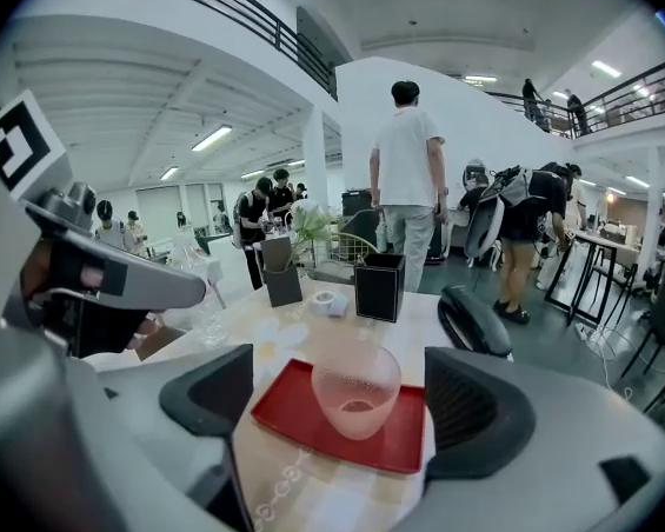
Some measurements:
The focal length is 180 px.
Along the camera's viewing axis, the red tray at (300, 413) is nineteen centimetres out.
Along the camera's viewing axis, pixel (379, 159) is one hundred five centimetres out.
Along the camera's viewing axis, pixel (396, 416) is seventeen centimetres out.
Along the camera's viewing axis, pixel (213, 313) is thirty-one centimetres out.
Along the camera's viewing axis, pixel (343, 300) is thirty-six centimetres out.
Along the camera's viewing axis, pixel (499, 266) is one hundred eighty-six centimetres out.
